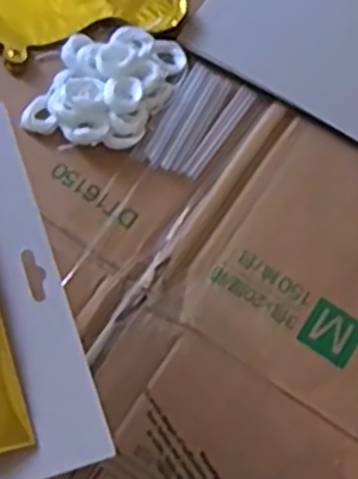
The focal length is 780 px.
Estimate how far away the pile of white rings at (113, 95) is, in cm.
52.2
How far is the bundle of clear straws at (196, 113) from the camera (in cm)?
52.6
